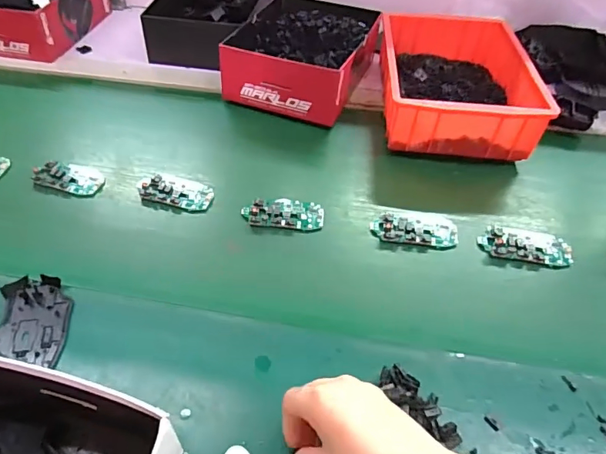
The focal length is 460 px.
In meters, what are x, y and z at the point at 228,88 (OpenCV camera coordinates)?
(-0.117, -0.215, 0.694)

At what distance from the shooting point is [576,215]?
106.4cm

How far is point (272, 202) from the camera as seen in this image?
56.9cm

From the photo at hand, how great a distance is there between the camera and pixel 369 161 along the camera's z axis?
26.08 inches

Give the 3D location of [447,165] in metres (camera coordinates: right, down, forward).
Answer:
(0.202, -0.088, 0.660)

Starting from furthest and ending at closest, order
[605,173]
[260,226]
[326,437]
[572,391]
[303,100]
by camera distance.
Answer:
1. [605,173]
2. [303,100]
3. [260,226]
4. [572,391]
5. [326,437]

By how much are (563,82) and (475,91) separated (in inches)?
6.83

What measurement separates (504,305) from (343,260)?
0.182 m

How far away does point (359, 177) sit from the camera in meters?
0.643

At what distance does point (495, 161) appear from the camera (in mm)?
658

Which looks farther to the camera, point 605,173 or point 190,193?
point 605,173

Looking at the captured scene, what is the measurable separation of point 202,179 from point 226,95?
0.174 meters

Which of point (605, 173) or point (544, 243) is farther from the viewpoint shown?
point (605, 173)

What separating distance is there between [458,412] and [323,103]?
0.434 metres

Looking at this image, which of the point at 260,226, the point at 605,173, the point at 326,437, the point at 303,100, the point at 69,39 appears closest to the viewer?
the point at 326,437

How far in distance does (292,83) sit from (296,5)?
242 millimetres

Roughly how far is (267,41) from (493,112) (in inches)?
14.80

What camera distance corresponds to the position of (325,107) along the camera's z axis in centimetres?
66.6

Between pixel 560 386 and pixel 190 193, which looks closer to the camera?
pixel 560 386

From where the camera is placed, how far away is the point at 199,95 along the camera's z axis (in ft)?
2.516

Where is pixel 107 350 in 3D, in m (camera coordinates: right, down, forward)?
(-0.186, 0.117, 0.425)

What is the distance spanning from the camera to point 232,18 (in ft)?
2.692

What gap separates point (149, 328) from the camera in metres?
0.448
